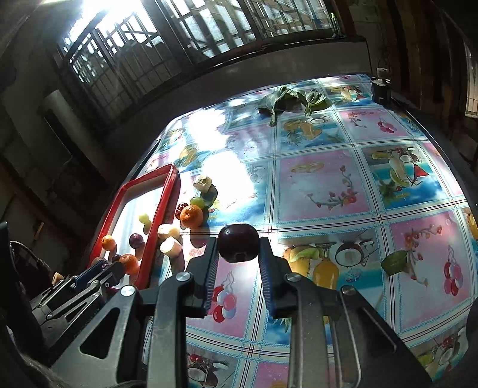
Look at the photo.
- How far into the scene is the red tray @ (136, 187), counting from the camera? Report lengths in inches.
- 17.8 in.
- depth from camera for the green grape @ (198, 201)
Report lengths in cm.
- 29.4 cm.
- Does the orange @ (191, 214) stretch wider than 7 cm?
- No.
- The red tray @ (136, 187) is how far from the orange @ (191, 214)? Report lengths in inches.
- 11.2 in.
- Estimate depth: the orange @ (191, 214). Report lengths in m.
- 0.263 m.
